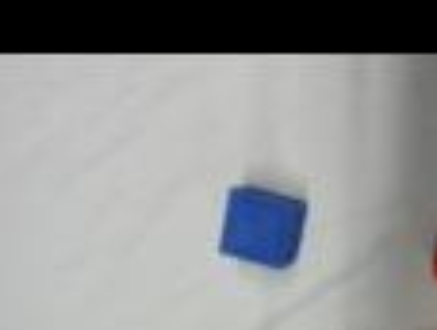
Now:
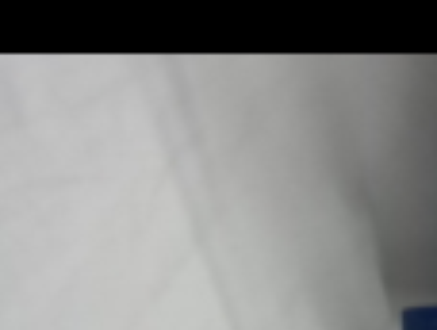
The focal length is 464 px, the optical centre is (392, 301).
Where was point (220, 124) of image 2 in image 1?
[156, 83]
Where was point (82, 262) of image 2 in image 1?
[50, 135]
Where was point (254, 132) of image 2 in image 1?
[174, 92]
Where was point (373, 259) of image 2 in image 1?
[223, 179]
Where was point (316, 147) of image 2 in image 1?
[205, 110]
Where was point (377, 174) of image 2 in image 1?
[234, 134]
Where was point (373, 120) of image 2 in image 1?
[238, 106]
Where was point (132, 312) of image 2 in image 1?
[71, 173]
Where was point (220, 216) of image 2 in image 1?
[142, 132]
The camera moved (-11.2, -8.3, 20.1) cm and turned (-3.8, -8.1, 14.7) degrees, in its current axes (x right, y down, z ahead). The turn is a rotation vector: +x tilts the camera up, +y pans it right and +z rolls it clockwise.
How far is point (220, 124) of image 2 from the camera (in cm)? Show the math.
In image 1: (156, 83)
Lens distortion: small
With the camera's turn undone = (156, 83) rotated by (3.8, 8.1, -14.7) degrees = (179, 118)
Shift in x = 179 − 220 = -41 px
Pixels from centre = 179 − 392 = -213 px
Depth = (focal length × move right − pixels from centre × move ahead) / shift = (464 × (-11.2) − (-213) × 20.1) / (-41) = (-5196.8 − (-4281.3)) / (-41) = -915.5 / (-41) = 22.3 cm
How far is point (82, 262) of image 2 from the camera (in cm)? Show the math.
In image 1: (50, 135)
Lens distortion: small
With the camera's turn undone = (50, 135) rotated by (3.8, 8.1, -14.7) degrees = (105, 195)
Shift in y = 195 − 262 = -67 px
Pixels from centre = 195 − 301 = -106 px
Depth = (focal length × move down − pixels from centre × move ahead) / shift = (464 × (-8.3) − (-106) × 20.1) / (-67) = (-3851.2 − (-2130.6)) / (-67) = -1720.6 / (-67) = 25.7 cm
